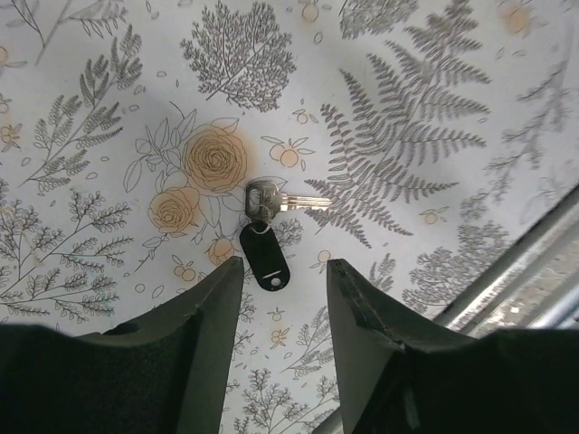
The distance from the camera to point (x=470, y=17) is 8 inches.
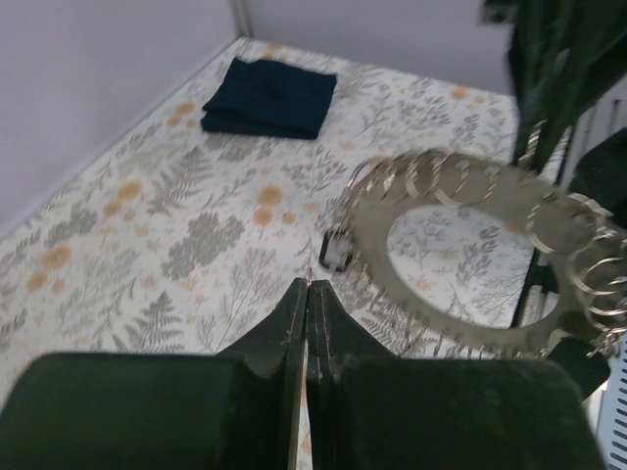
The distance from the camera to point (x=158, y=316) is 19 inches.
